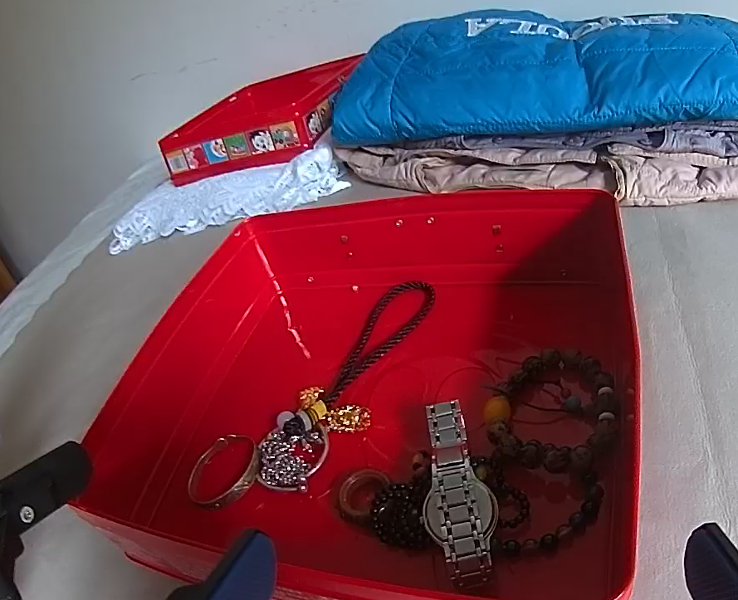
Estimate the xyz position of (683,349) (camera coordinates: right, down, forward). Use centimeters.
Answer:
(17.0, 2.3, 23.9)

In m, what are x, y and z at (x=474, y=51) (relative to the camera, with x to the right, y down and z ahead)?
(0.087, -0.241, 0.442)

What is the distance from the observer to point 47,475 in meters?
0.140

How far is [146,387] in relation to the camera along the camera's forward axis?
269 millimetres

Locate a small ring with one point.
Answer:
(359, 482)

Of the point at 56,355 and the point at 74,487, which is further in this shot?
the point at 56,355

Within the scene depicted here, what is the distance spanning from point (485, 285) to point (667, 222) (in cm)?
15.2

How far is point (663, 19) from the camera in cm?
40.5

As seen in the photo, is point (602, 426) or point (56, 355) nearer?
point (602, 426)

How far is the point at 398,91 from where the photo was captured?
1.498 feet

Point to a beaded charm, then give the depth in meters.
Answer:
(290, 466), 0.251 meters

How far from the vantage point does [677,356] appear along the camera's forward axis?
237mm

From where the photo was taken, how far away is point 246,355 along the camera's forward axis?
1.132 feet

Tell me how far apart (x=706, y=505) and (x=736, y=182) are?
282 mm

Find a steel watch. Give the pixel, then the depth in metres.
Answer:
[460,500], 0.190 metres

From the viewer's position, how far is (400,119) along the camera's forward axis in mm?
455

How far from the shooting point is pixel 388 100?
460 millimetres

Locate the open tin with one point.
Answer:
[613,317]

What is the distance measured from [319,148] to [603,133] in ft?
0.933

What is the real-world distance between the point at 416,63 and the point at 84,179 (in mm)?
953

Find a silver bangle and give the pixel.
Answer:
(223,475)

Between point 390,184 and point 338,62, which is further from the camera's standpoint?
point 338,62
